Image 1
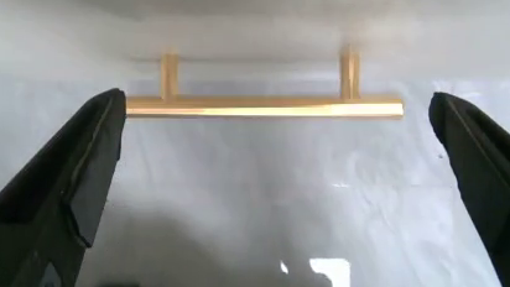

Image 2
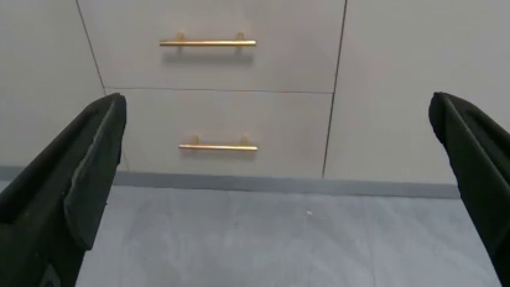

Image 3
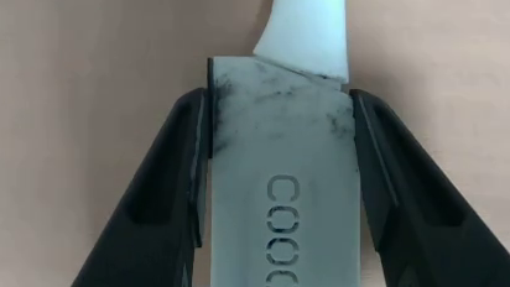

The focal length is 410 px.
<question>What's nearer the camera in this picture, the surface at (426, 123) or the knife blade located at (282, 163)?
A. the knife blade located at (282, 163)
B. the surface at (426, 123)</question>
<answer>A</answer>
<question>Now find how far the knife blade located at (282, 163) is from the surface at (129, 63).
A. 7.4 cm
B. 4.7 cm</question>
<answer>A</answer>
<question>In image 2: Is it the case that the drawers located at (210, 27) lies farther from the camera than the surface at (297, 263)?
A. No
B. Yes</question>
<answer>A</answer>
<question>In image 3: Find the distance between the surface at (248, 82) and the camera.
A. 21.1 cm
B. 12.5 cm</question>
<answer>B</answer>
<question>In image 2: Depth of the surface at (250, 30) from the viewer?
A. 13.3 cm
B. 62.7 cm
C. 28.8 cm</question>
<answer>B</answer>
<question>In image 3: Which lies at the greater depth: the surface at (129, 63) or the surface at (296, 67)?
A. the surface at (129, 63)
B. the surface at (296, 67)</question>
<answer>A</answer>
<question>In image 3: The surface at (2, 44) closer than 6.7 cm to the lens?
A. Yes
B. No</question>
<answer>B</answer>
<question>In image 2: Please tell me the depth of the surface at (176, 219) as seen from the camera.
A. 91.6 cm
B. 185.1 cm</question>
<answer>A</answer>
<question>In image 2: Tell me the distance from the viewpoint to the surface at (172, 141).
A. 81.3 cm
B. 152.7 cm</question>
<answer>A</answer>
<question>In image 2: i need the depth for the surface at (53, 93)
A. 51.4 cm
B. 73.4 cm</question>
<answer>B</answer>
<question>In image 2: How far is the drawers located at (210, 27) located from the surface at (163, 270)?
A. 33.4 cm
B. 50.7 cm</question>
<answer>B</answer>
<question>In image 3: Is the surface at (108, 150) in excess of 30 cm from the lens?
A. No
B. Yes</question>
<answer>A</answer>
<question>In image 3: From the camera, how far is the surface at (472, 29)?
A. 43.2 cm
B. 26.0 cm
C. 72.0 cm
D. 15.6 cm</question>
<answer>D</answer>
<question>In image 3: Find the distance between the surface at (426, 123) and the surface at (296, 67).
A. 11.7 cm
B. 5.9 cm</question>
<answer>B</answer>
